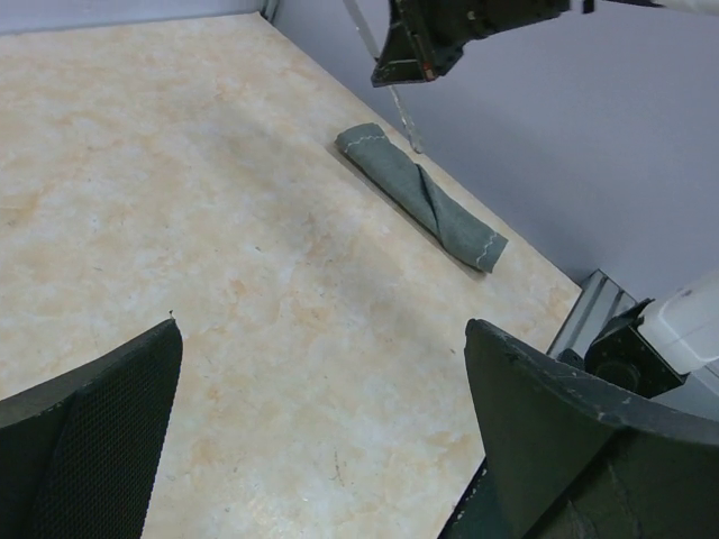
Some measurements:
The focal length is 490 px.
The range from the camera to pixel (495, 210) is 0.820m.
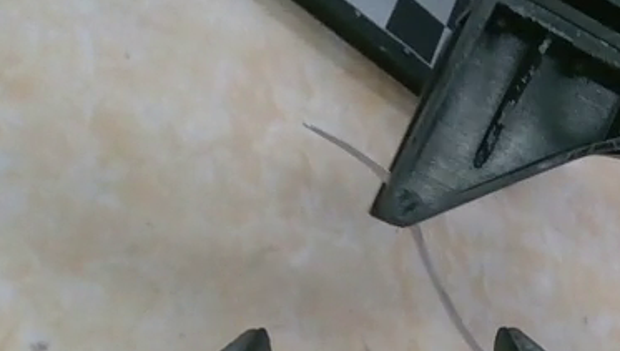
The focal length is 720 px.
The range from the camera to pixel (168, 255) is 0.334m.
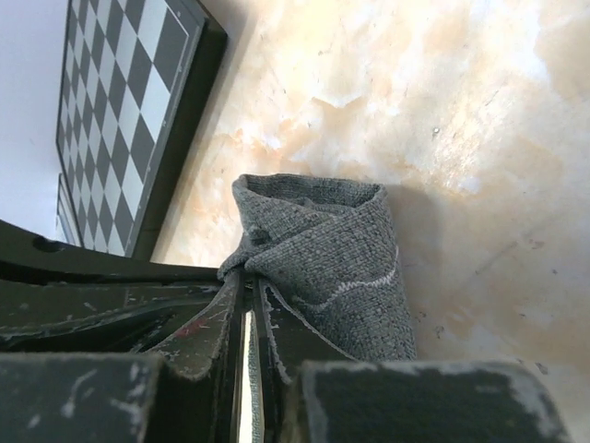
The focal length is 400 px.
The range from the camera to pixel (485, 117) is 0.114m.
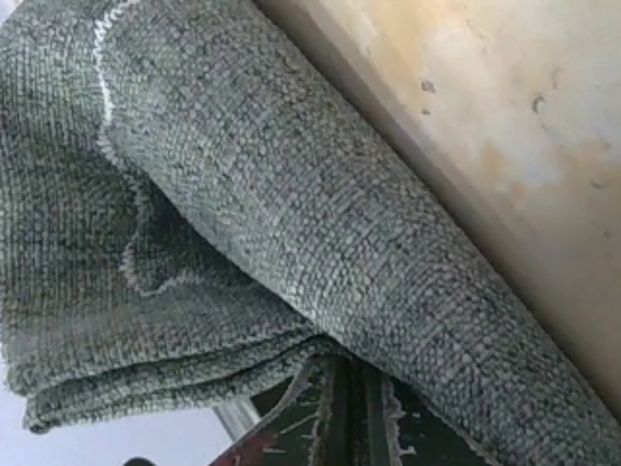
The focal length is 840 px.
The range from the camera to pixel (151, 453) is 0.677m.
